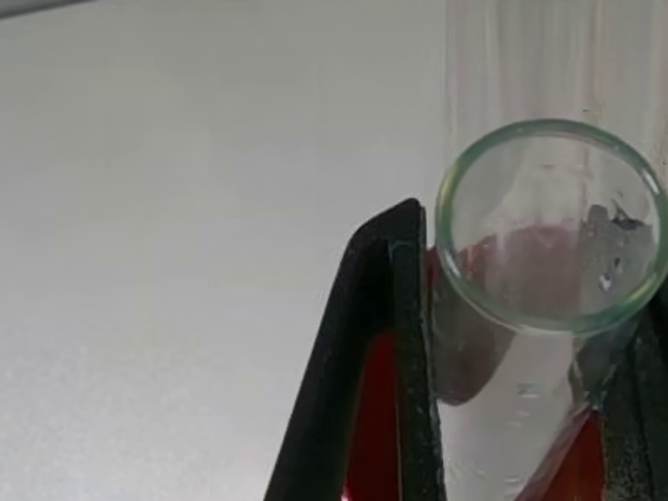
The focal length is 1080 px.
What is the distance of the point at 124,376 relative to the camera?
33.2 centimetres

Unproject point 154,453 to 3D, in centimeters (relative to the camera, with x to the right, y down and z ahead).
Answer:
(-5.2, 6.0, 31.8)

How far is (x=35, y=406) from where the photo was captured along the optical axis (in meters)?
0.334

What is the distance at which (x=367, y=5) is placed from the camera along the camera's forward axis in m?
0.372

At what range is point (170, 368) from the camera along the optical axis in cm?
32.9

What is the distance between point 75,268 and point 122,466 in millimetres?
70

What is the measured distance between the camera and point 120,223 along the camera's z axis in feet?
1.171

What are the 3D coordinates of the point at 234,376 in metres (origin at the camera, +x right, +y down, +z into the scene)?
(-0.029, 0.038, 0.323)

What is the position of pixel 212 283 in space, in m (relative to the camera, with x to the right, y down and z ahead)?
(-0.037, 0.011, 0.339)

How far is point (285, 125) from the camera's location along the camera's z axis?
35.8 centimetres

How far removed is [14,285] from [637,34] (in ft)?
0.704

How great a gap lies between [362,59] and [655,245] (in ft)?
0.879

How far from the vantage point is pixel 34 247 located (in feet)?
1.184

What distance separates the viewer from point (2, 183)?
1.233 ft

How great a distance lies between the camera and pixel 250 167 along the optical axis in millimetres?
354
